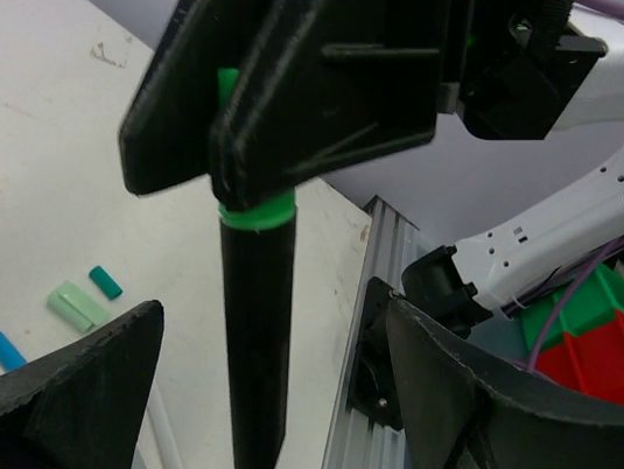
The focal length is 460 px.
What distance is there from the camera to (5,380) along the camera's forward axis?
84 mm

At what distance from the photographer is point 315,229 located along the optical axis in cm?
62.7

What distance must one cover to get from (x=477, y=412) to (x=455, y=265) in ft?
1.270

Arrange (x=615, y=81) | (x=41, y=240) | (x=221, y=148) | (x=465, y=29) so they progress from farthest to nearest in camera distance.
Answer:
(x=41, y=240)
(x=615, y=81)
(x=465, y=29)
(x=221, y=148)

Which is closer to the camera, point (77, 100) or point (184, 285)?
point (184, 285)

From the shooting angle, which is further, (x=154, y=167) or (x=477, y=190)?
(x=477, y=190)

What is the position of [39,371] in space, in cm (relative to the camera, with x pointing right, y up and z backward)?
(-5.3, -2.7, -8.8)

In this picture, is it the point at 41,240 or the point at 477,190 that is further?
the point at 477,190

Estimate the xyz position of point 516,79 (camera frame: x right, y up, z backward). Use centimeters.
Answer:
(9.6, 7.2, -21.2)

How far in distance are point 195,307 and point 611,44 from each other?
1.221 feet

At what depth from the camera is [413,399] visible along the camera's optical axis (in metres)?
0.117

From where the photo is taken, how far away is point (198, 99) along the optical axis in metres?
0.089

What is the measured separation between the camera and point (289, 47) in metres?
0.078

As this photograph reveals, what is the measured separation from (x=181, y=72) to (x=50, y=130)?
45.0 cm

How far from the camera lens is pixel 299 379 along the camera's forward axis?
0.454m

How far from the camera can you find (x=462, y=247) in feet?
1.470

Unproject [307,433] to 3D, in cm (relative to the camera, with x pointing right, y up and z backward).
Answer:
(-0.4, -18.5, -42.2)

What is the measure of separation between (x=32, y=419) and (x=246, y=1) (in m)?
0.089

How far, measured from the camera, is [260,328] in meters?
0.106

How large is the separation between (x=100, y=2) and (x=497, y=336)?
2.658ft

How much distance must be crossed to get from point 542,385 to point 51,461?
89mm

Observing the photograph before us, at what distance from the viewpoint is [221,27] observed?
90mm

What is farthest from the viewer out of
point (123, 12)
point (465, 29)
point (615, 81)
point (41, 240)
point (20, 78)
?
point (123, 12)
